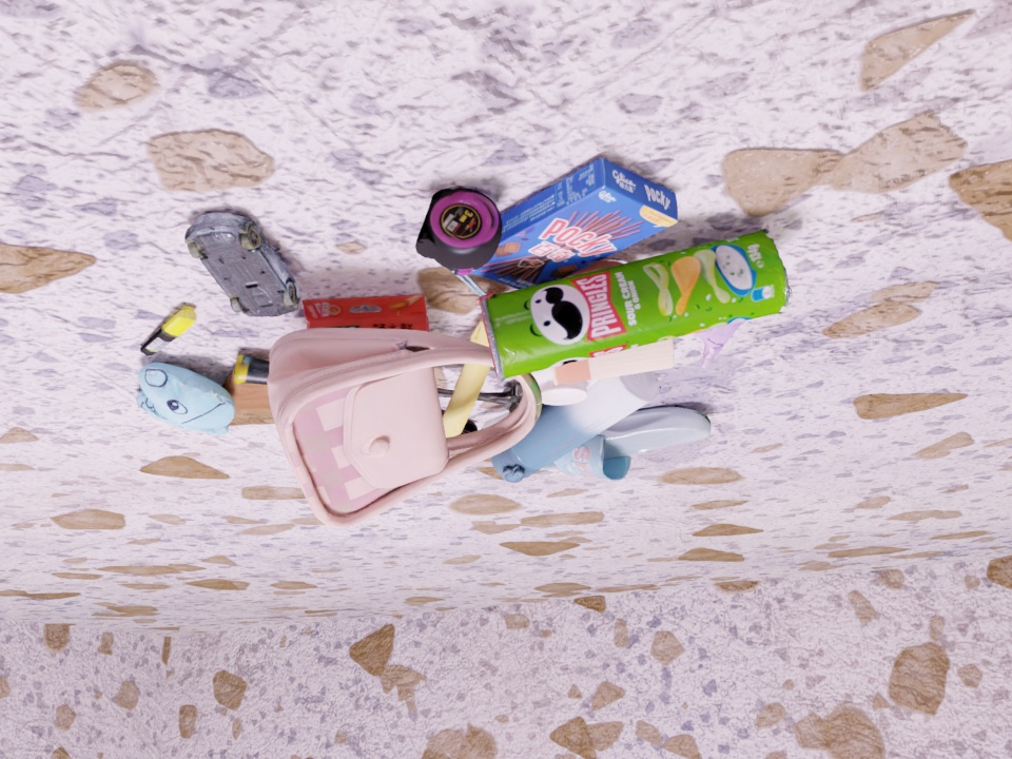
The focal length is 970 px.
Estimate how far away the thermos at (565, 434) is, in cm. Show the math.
Opposite edges: (496, 471), (651, 373)
Actual size across the line of sight ≈ 20.0 cm
Size in pixels = sqrt((651 - 496)^2 + (471 - 373)^2) = 183 px
Depth = focal length * actual size / size in pixels = 970 * 20.0 / 183 = 106.0 cm
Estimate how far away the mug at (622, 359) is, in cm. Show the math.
Opposite edges: (608, 260), (608, 378)
Actual size across the line of sight ≈ 10.3 cm
Size in pixels = 378 - 260 = 118 px
Depth = focal length * actual size / size in pixels = 970 * 10.3 / 118 = 84.7 cm
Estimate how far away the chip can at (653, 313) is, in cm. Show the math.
Opposite edges: (488, 339), (785, 267)
Actual size across the line of sight ≈ 24.2 cm
Size in pixels = sqrt((785 - 488)^2 + (339 - 267)^2) = 306 px
Depth = focal length * actual size / size in pixels = 970 * 24.2 / 306 = 76.7 cm
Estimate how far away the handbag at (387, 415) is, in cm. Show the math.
Opposite edges: (271, 415), (539, 415)
Actual size across the line of sight ≈ 24.1 cm
Size in pixels = 539 - 271 = 268 px
Depth = focal length * actual size / size in pixels = 970 * 24.1 / 268 = 87.2 cm
